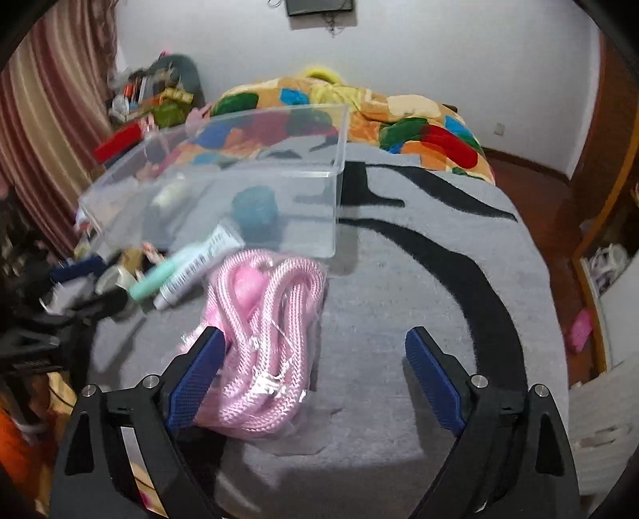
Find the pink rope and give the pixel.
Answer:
[263, 339]

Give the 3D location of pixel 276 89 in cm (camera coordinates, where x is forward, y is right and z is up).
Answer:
(63.5, -12.0, 55.8)

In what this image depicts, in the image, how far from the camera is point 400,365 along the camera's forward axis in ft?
0.396

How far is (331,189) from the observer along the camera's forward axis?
134mm

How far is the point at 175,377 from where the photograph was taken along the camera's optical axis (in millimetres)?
69

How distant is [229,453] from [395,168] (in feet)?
0.979

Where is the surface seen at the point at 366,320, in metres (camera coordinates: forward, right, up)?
(0.142, 0.031, -0.033)

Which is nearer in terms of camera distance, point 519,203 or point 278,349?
point 278,349

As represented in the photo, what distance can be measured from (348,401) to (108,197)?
0.770 ft

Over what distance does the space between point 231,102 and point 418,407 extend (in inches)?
32.03

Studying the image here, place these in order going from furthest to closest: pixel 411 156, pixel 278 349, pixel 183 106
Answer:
pixel 183 106 → pixel 411 156 → pixel 278 349

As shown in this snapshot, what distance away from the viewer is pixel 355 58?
112.6 cm

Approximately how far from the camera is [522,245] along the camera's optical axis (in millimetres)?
162

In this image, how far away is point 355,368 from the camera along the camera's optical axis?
12.3 cm

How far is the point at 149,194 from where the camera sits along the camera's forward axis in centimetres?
14.7

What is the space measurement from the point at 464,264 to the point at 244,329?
0.154m

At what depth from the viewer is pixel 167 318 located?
0.505 ft

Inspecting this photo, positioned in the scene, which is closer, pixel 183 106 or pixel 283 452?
pixel 283 452
